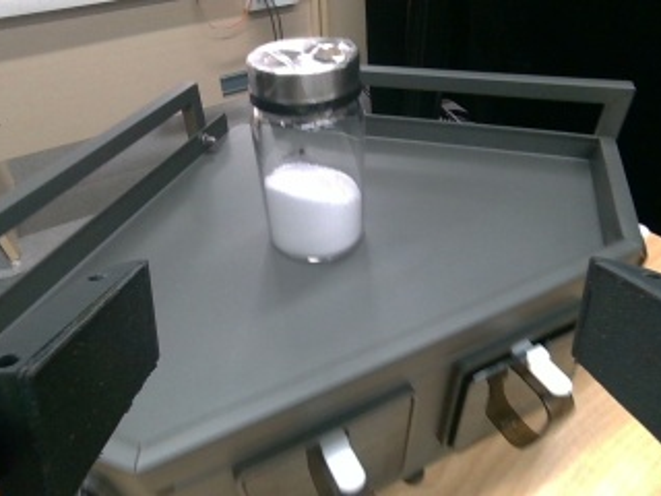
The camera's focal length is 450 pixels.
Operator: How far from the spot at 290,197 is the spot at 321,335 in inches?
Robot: About 2.9 inches apart.
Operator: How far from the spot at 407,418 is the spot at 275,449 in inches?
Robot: About 2.7 inches apart.
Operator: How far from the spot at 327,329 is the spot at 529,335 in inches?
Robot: About 3.8 inches apart.
